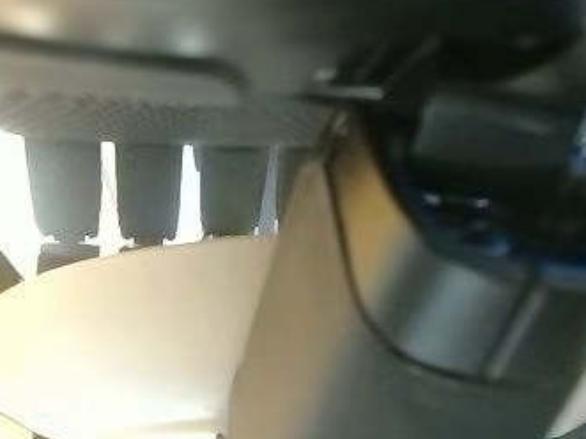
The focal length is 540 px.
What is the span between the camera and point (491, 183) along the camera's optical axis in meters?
0.061

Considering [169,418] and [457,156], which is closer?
[457,156]

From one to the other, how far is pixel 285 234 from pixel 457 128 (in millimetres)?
23

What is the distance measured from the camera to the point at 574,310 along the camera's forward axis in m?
0.054

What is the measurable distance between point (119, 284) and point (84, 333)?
1.3 centimetres

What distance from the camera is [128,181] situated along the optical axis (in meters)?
0.103

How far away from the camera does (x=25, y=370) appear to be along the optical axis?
95mm

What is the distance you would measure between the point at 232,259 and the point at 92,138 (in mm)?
30

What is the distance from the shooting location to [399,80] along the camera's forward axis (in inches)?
2.39

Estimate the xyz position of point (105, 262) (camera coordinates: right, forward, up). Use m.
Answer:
(-0.032, 0.089, -0.007)

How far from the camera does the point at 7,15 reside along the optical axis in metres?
0.052

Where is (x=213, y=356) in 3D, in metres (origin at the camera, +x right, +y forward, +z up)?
(-0.013, 0.087, -0.023)

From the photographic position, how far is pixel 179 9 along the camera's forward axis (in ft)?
0.178

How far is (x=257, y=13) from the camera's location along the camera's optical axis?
0.055 meters

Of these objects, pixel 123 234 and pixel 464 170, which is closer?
pixel 464 170
